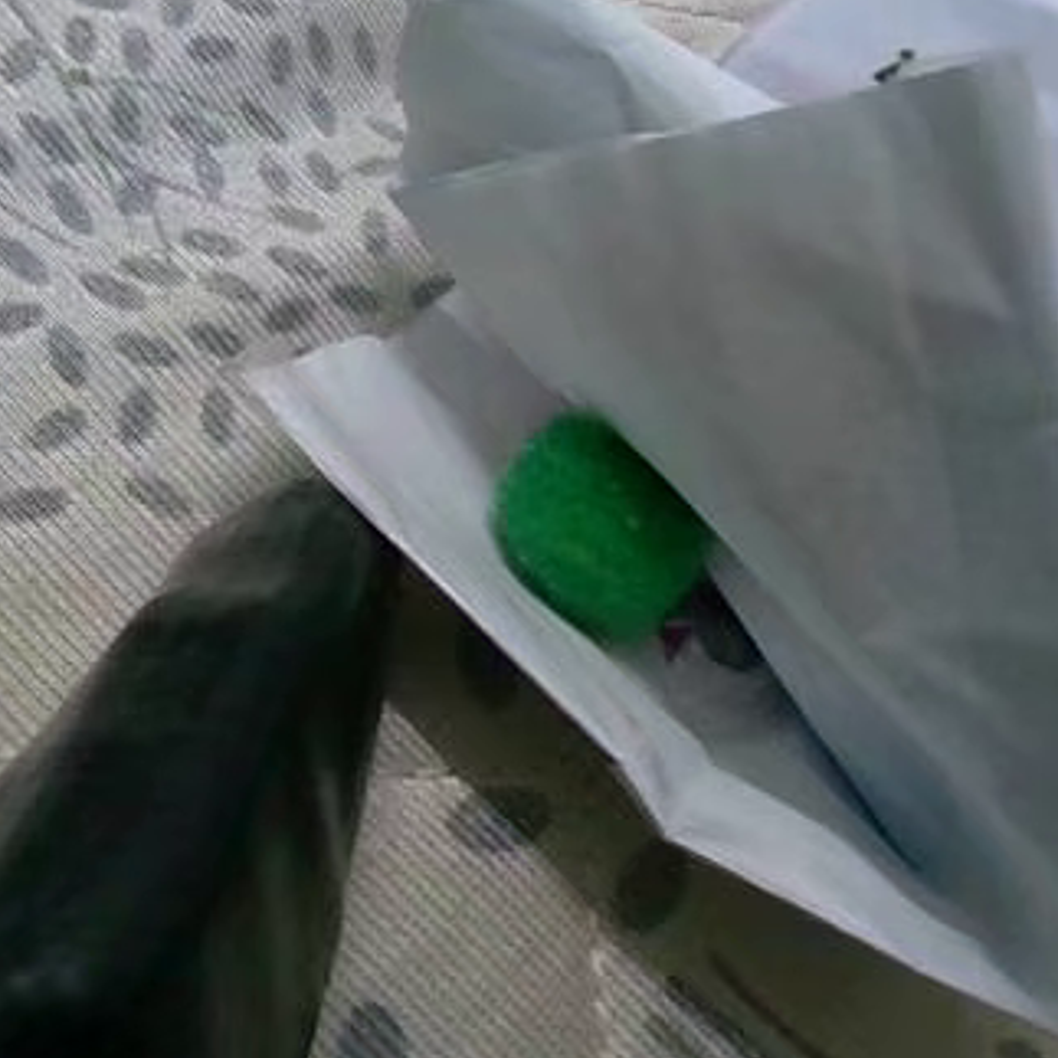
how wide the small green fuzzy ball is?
The width of the small green fuzzy ball is 0.017 m.
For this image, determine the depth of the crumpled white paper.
The estimated depth of the crumpled white paper from the camera is 0.081 m.
